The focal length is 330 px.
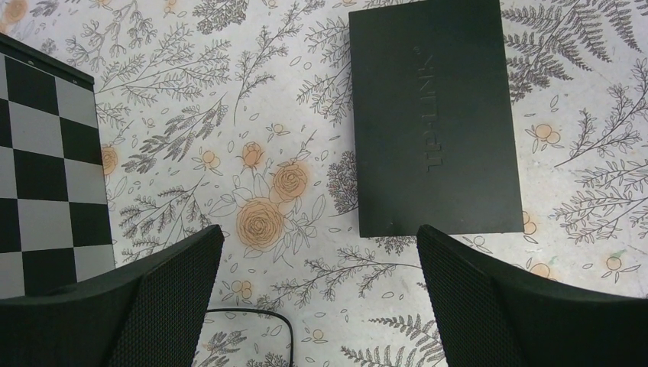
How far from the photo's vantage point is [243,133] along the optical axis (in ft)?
0.878

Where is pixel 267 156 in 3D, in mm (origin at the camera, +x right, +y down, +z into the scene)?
(-46, -24, 261)

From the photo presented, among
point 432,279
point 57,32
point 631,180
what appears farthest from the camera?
point 57,32

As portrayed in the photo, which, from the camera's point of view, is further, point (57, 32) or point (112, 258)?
point (57, 32)

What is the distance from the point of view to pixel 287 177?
0.839ft

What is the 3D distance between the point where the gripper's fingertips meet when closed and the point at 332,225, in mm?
96

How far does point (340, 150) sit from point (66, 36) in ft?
0.980

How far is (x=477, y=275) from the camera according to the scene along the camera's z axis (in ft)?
0.298

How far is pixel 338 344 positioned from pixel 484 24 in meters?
0.239

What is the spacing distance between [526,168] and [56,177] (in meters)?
0.343

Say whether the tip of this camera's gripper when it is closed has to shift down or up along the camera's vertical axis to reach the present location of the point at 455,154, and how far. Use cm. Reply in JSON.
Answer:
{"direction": "up", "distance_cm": 3.9}

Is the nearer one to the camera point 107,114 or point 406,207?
point 406,207

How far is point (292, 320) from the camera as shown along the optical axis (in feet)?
0.799

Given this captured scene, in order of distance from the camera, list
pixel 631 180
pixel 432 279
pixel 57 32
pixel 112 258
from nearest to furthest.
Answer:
1. pixel 432 279
2. pixel 631 180
3. pixel 112 258
4. pixel 57 32

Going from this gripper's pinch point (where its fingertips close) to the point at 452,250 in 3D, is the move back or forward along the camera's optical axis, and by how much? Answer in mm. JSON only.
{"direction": "back", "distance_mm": 40}

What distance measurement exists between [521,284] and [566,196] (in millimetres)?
177

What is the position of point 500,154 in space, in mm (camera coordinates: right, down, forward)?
(108, -20, 202)

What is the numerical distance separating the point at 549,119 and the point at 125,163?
0.337 metres

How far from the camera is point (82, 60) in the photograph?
0.311 metres

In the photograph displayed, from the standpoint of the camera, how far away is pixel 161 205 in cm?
27.7

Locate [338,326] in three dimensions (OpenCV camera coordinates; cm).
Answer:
(1.0, 10.0, 23.6)

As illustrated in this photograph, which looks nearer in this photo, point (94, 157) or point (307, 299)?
point (307, 299)

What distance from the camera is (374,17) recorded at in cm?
22.8

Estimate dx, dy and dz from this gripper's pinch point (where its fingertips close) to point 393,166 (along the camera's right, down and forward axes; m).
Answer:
(0.046, -0.032, 0.065)

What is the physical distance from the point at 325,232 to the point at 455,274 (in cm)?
14.5

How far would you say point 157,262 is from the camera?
0.316ft

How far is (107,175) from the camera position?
29.1 centimetres
